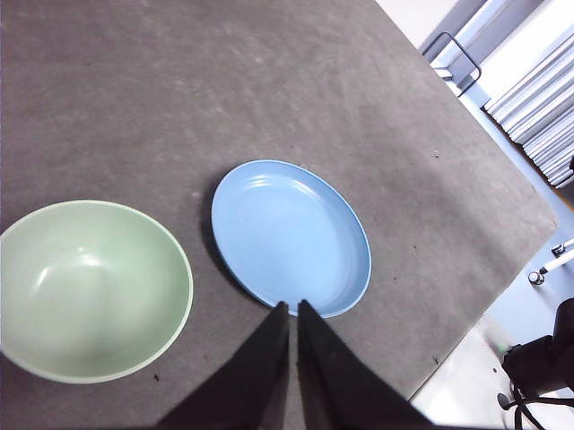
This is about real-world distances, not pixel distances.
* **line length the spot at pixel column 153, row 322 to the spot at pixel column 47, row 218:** 4 inches
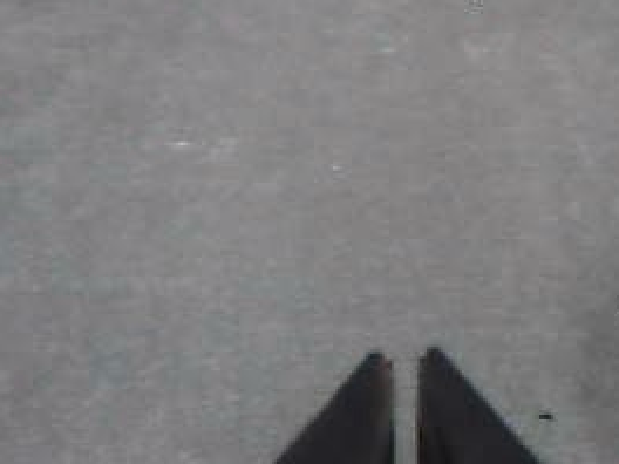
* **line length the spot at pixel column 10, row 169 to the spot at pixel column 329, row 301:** 5 inches
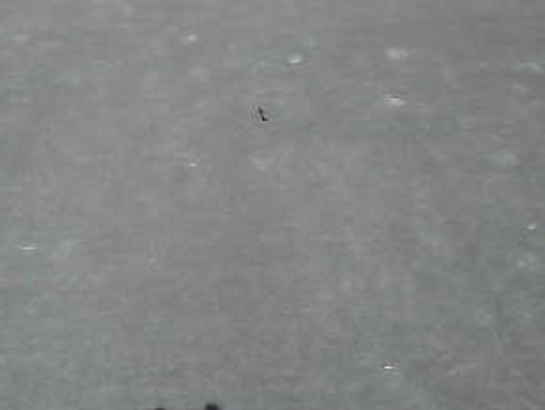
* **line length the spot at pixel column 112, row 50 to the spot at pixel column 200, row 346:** 12 inches
